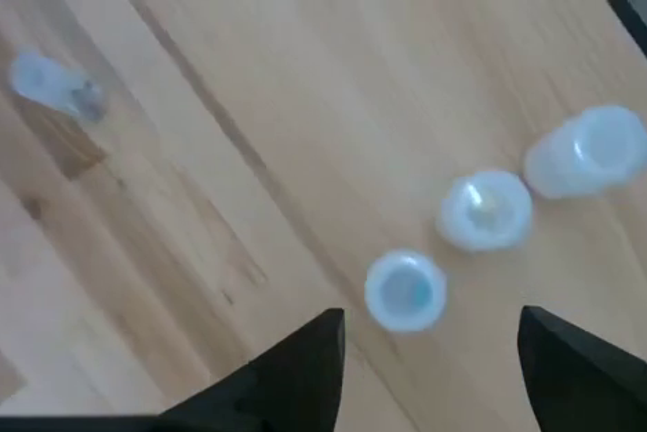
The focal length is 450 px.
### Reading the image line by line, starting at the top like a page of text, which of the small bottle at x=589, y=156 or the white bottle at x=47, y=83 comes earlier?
the white bottle

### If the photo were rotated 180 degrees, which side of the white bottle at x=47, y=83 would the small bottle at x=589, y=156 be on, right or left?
left

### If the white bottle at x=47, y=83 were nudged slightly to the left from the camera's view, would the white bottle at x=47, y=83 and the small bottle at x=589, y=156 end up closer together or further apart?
further apart

